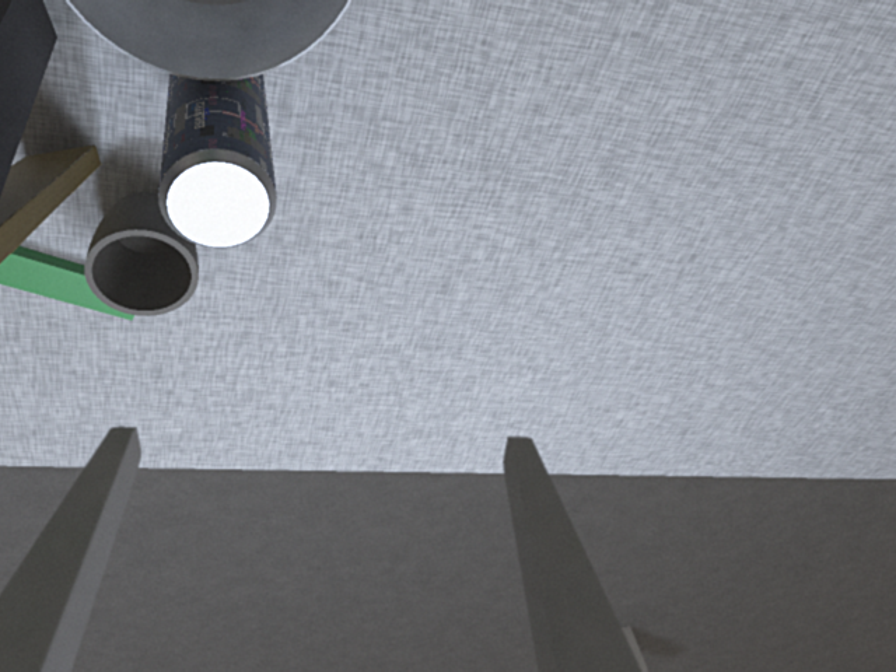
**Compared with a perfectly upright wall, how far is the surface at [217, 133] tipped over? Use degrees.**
0

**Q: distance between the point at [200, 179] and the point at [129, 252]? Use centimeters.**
19.1

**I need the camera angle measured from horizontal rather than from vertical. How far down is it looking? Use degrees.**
45

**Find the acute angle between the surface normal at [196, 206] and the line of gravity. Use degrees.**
0

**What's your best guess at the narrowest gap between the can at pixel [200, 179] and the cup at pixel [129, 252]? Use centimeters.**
5.2

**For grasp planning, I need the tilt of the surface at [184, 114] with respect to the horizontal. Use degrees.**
90

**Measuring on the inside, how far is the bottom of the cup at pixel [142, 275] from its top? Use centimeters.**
5.0

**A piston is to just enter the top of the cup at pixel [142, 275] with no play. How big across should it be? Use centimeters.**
5.8

